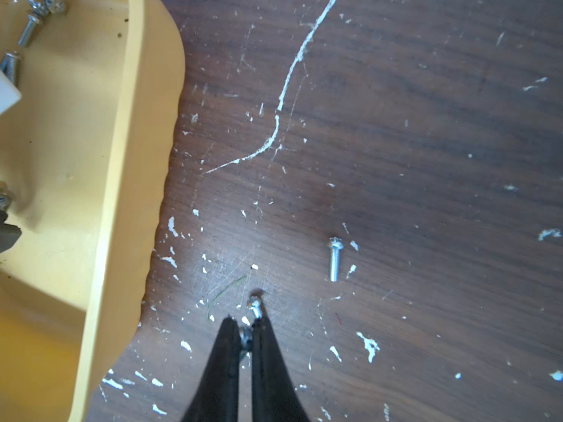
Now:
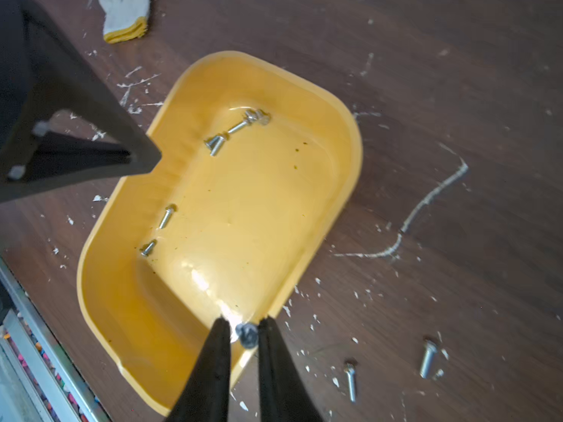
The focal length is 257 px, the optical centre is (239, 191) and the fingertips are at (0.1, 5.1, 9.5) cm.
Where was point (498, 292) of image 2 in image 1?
[401, 149]
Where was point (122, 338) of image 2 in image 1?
out of view
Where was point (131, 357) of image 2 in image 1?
out of view
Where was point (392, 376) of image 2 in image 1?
[303, 291]
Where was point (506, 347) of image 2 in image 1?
[417, 212]
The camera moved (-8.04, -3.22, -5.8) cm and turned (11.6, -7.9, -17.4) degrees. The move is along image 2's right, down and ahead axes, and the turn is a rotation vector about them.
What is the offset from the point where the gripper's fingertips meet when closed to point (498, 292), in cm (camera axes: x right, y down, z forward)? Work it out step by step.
Match in image 1: (401, 149)
Lens distortion: small
With the camera's turn undone = (401, 149) rotated by (-11.6, 7.9, 17.4) degrees = (454, 261)
Shift in x = 454 - 498 = -44 px
Pixels from centre = 454 - 239 = 215 px
Depth = (focal length * move right - pixels from centre * move ahead) / shift = (257 * (-8.04) - 215 * (-5.8)) / (-44) = (-2066.28 - (-1247)) / (-44) = -819.28 / (-44) = 18.6 cm
Right of the camera ~ 18.8 cm
Down from the camera ~ 6.9 cm
Offset = (right, down, depth) - fingertips = (18.8, 6.9, 18.6) - (0.1, 5.1, 9.5) = (18.7, 1.8, 9.1) cm
Between the fingers? no
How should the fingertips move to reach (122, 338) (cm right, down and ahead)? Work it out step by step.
Match in image 1: out of view, so can't triangulate
Depth by eye ~ 21.4 cm
Right of the camera ~ -9.8 cm
Down from the camera ~ 11.5 cm
Offset = (right, down, depth) - fingertips = (-9.8, 11.5, 21.4) - (0.1, 5.1, 9.5) = (-9.9, 6.4, 11.9) cm
Between the fingers? no
